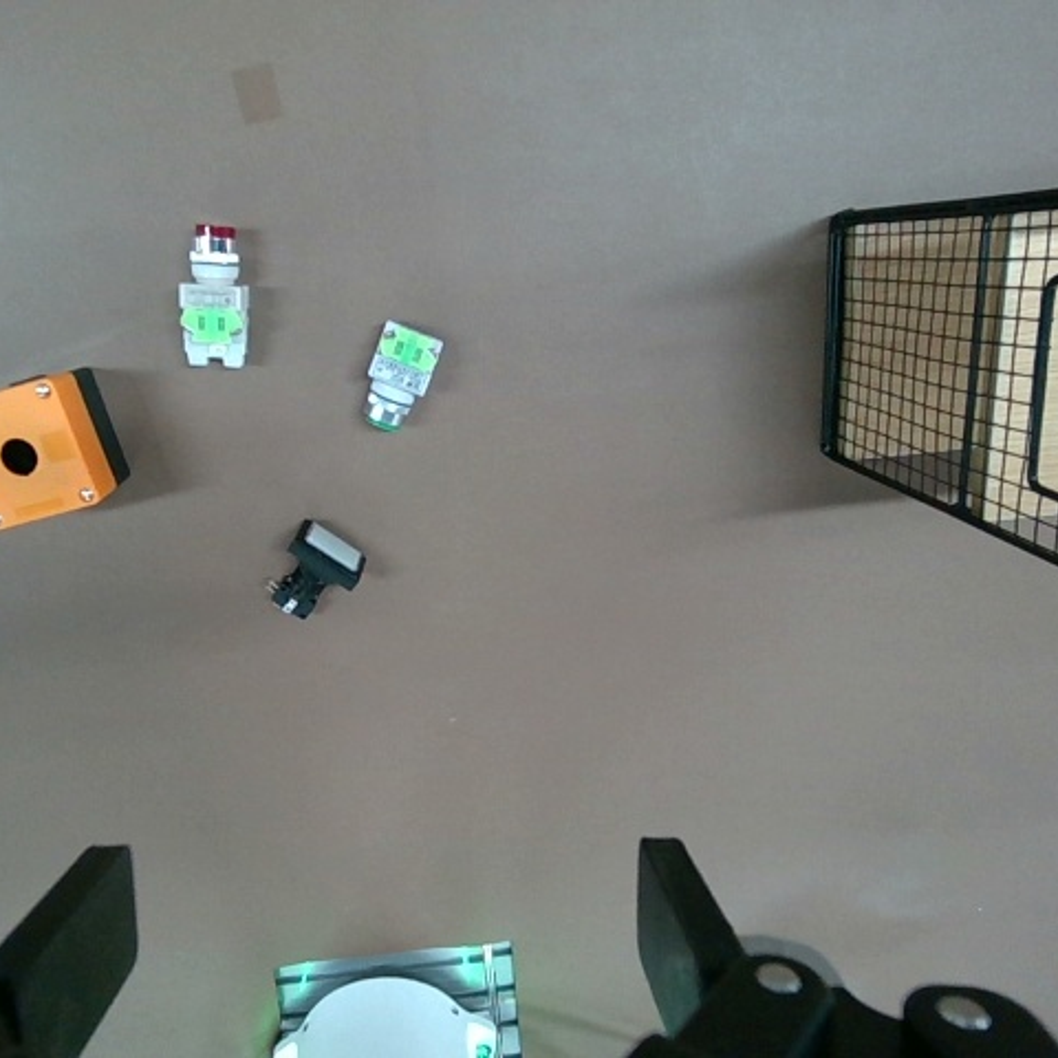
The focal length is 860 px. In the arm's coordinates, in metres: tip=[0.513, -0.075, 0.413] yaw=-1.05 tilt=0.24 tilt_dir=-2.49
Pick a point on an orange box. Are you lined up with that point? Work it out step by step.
Orange box: pixel (34, 446)
Spot straight below the gripper: (407, 425)
Error right in the image ~ -0.216 m
Error up in the image ~ 0.007 m (as if seen from straight overhead; perspective puts the point's pixel below the landing spot)
Image right, in the arm's axes = (cos(yaw), sin(yaw)) = (cos(-1.05), sin(-1.05)) = (0.498, -0.867)
Image up, in the arm's axes = (-sin(yaw), cos(yaw)) = (0.867, 0.498)
Move = error right * image right + error up * image up = -0.216 * (0.498, -0.867) + 0.007 * (0.867, 0.498) = (-0.101, 0.191) m
New position = tip + move = (0.513, -0.075) + (-0.101, 0.191) = (0.412, 0.116) m
Distance to move = sqrt((-0.101)**2 + 0.191**2) = 0.216 m
Lined up (within 0.02 m)? 0.216 >= 0.02, so no
